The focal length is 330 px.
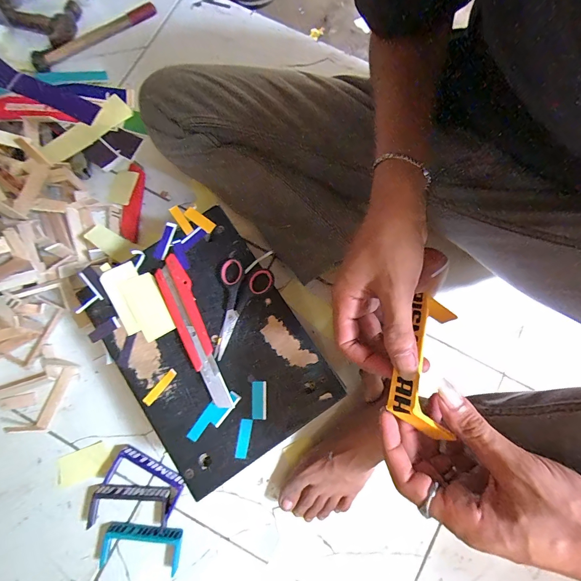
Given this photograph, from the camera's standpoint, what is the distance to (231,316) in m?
0.384

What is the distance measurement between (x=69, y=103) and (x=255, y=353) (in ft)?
1.664

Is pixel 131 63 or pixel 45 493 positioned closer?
pixel 45 493

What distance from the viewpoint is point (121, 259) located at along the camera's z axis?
0.514 meters

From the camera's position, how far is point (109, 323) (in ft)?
1.249

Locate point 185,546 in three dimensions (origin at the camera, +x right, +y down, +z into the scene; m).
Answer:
(-0.148, 0.360, 0.463)

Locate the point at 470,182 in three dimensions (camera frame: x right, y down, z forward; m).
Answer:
(0.193, -0.116, 0.353)

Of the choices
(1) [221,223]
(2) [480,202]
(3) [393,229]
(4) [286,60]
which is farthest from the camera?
(4) [286,60]

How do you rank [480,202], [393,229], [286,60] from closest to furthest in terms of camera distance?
[393,229] → [480,202] → [286,60]

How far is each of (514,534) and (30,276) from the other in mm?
583

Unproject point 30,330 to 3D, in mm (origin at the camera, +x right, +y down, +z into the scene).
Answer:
(-387, 60, 488)

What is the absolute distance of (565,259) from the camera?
295 mm

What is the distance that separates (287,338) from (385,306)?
0.163m

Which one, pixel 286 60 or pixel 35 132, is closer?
pixel 35 132

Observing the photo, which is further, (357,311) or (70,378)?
(70,378)

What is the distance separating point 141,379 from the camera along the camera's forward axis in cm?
37.4

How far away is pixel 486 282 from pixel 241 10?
2.187 feet

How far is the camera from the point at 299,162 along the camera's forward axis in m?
0.474

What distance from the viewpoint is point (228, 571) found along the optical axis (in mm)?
463

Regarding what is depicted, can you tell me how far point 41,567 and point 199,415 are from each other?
356 millimetres

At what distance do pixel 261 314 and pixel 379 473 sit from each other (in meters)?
0.299

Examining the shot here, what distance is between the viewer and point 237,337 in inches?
15.00

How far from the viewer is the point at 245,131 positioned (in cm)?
43.8
